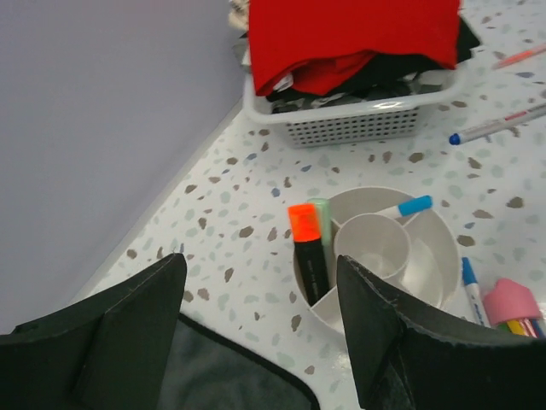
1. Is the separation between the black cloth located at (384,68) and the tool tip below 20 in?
Yes.
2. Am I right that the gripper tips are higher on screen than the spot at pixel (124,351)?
Yes.
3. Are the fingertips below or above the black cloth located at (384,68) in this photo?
Below.
